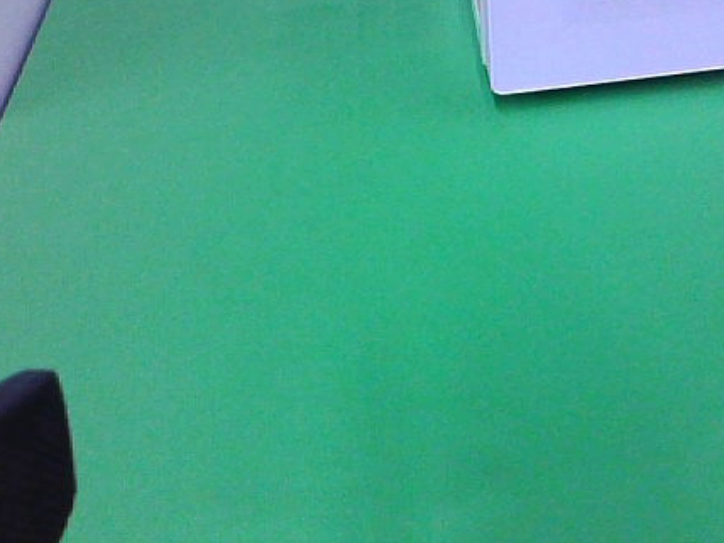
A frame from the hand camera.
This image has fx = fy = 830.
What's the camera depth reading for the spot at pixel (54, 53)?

63.5 centimeters.

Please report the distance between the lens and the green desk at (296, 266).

46.3 centimeters.

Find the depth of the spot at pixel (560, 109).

51.1 centimeters.

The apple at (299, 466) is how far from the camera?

No apple in this image.

